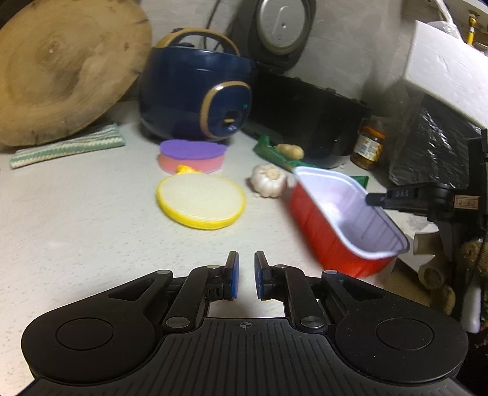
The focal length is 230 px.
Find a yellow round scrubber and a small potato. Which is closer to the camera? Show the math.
Yellow round scrubber: pixel (201, 203), depth ~ 26.5 cm
Small potato: pixel (290, 150), depth ~ 43.5 cm
Comparison: 26.5 < 43.5
Answer: yellow round scrubber
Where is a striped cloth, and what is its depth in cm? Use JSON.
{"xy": [67, 149], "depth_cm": 29.5}
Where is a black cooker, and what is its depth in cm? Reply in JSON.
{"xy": [305, 119], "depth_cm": 42.7}
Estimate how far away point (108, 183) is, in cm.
27.4
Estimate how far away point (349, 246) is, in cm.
18.7
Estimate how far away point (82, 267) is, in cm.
16.5
